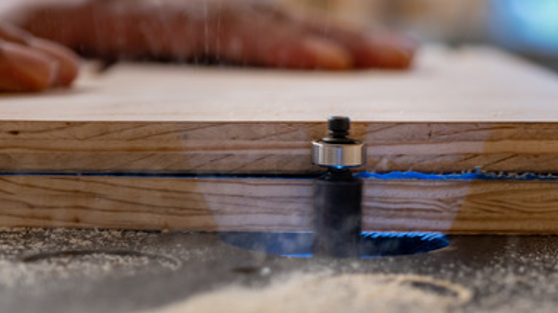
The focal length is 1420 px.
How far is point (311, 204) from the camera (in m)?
0.463
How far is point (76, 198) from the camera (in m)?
0.468
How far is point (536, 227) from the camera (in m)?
0.467
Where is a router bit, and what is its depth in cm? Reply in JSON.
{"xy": [338, 192], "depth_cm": 45.6}
